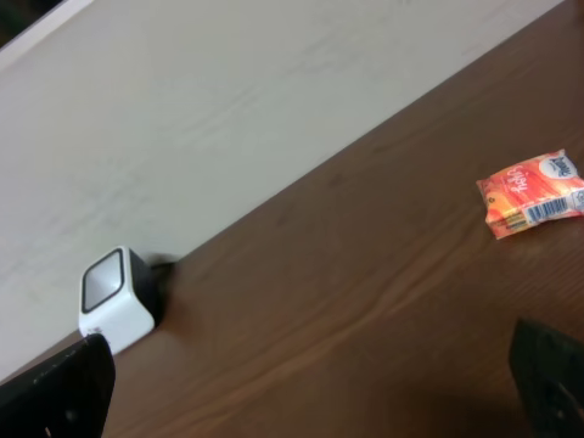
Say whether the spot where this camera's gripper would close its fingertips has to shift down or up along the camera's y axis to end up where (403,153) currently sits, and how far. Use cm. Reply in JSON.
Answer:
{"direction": "up", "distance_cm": 11.8}

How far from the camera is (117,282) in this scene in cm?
52.4

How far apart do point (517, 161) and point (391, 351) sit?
0.224 meters

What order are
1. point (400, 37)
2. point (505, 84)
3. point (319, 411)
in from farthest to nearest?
point (400, 37)
point (505, 84)
point (319, 411)

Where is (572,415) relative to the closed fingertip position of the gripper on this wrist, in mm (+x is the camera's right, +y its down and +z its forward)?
(55, 6, -16)

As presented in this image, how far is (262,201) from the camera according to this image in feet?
2.106

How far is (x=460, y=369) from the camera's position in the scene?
252mm

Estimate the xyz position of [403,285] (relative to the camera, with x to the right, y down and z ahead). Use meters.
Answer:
(0.095, 0.057, 0.335)

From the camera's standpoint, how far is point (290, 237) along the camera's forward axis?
1.658 ft

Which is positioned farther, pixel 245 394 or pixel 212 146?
pixel 212 146

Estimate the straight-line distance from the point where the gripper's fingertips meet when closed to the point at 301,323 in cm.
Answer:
28.4

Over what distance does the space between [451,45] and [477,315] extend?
471 millimetres

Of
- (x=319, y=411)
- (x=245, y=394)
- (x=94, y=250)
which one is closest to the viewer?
(x=319, y=411)

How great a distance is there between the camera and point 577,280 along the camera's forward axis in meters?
0.252

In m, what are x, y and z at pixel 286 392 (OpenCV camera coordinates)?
(-0.004, 0.139, 0.317)

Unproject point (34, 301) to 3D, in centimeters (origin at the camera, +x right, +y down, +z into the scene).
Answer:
(-41.5, 13.3, 64.3)

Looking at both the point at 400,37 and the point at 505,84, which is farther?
the point at 400,37

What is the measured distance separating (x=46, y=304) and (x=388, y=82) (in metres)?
0.651

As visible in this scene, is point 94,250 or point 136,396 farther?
point 94,250

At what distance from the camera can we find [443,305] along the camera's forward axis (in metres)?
0.296

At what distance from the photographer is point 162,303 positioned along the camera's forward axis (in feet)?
1.847

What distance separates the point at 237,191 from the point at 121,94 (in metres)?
0.213

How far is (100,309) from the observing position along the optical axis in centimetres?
50.7

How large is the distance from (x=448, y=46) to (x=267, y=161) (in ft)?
1.069

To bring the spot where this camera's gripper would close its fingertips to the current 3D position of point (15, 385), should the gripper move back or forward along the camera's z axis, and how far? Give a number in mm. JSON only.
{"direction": "back", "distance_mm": 24}

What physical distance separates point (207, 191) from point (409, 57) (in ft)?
1.209

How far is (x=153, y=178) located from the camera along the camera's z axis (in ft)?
1.958
